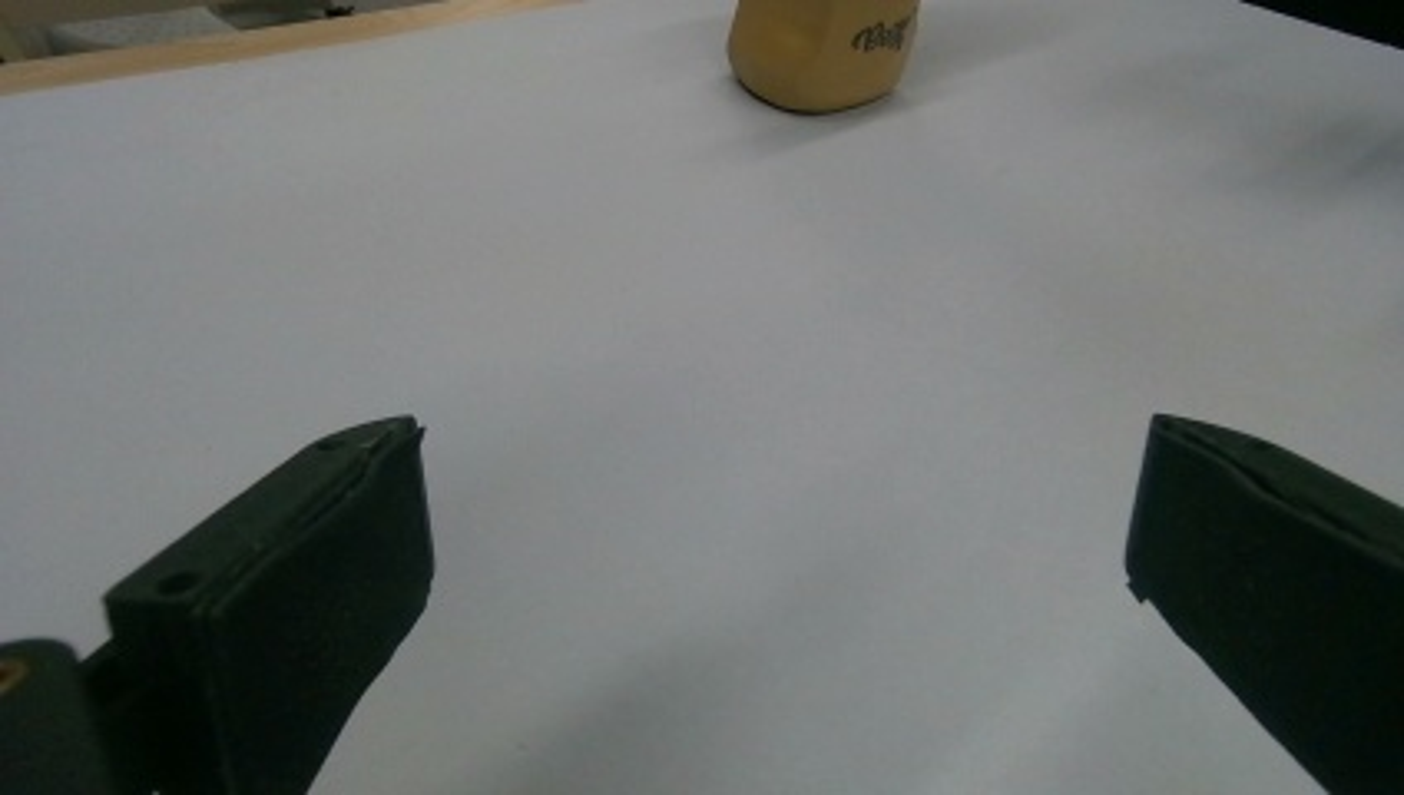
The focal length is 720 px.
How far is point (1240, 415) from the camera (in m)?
0.21
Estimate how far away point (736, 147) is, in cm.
29.6
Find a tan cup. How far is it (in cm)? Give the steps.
Location: (816, 51)
Edges: (730, 56), (905, 56)
Span in pixels = 905 - 730 = 175 px
Actual span ~ 7.8 cm
Depth = focal length * actual span / span in pixels = 720 * 7.8 / 175 = 32.1 cm
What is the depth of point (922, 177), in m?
0.29
